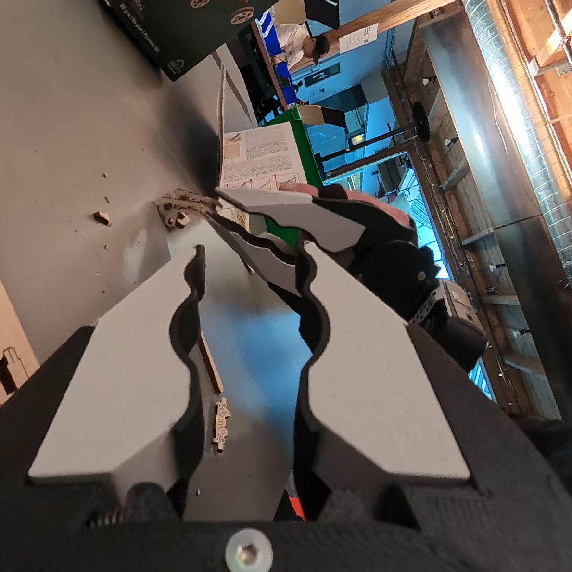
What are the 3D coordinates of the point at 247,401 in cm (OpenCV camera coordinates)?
(-3.1, 8.5, 28.2)

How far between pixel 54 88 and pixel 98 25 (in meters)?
0.10

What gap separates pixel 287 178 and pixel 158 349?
311 millimetres

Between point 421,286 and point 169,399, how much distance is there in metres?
0.24

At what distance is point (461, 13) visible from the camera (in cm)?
469.7

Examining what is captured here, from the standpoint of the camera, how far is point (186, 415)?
70 mm

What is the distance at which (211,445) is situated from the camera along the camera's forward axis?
0.683 feet

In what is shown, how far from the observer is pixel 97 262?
6.19 inches

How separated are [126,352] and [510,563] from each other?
0.07m

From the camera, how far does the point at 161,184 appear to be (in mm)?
250

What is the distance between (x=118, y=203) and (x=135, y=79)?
0.13 meters

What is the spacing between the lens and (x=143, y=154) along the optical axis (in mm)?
236

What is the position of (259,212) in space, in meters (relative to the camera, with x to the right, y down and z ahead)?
(-0.020, -0.048, 0.254)

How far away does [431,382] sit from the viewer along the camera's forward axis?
81mm

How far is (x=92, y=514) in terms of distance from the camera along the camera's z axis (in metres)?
0.06

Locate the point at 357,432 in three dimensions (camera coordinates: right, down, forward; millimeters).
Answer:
(12, 26, 70)

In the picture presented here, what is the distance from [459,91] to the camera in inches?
177.99
